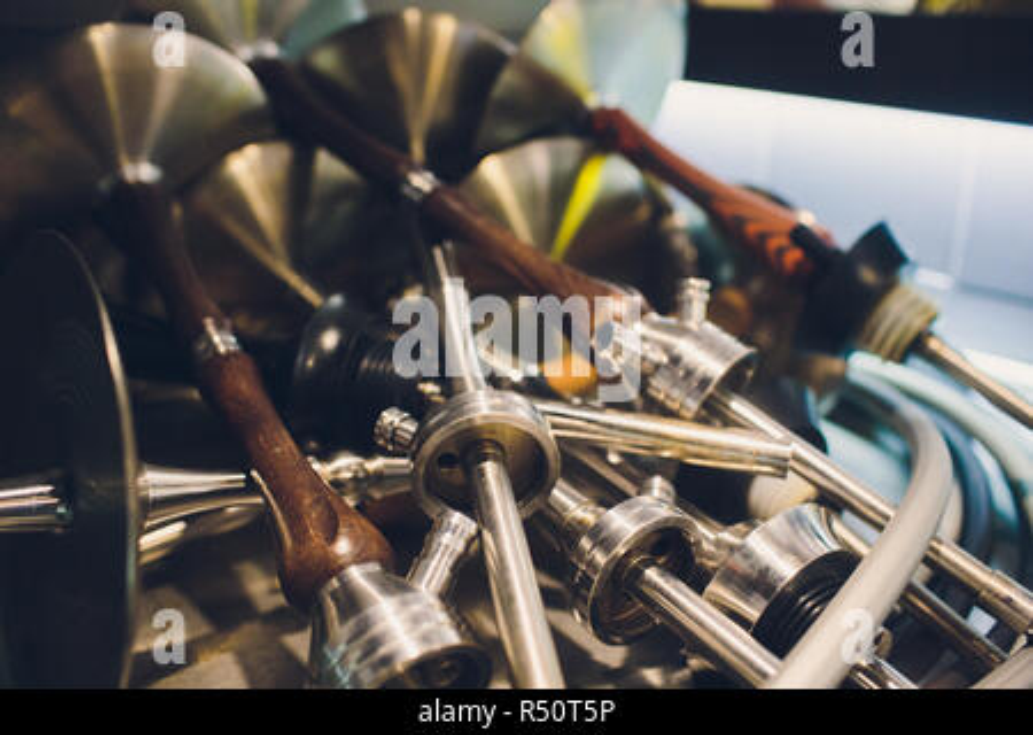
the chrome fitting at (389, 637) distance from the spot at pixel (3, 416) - 26 cm
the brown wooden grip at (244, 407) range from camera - 61 cm
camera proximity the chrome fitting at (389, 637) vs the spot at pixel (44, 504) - The chrome fitting at (389, 637)
